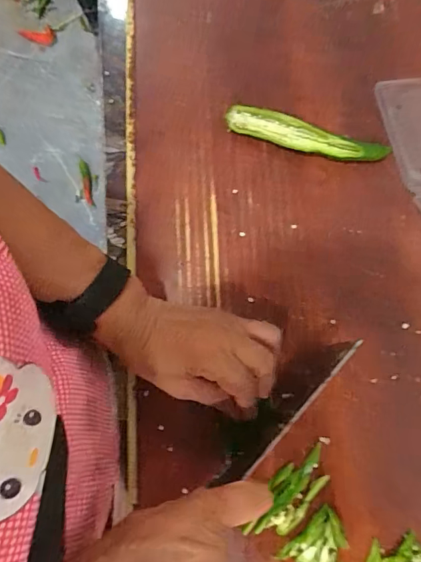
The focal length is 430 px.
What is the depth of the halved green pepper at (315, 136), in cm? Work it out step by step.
Endpoints: (226, 112), (381, 159)
Actual size ≈ 15.1 cm
Size in the image = √((381 - 226)² + (159 - 112)²) = 162 px
Depth = focal length × actual size / size in the image = 430 × 15.1 / 162 = 40.1 cm
